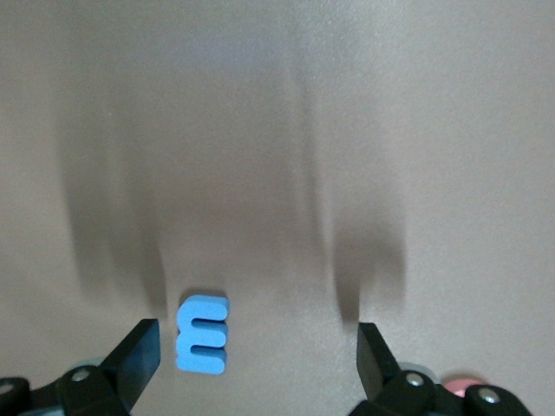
1. From where the camera sits, does the spot at (77, 288) lie nearer than the spot at (471, 105)? Reply YES or NO.
NO
2. i need the depth for the spot at (146, 294)
In inches, please.
6.4 inches
3. Tell me the distance from the viewpoint to the spot at (508, 71). In inches, please.
5.5 inches
4. I'd like the distance from the camera to the spot at (479, 276). In inches, please.
6.0 inches
5. Say the depth of the spot at (367, 207). In inches, please.
5.9 inches
6. So how far away from us is the spot at (498, 282) in this picture? In inches, please.
6.0 inches
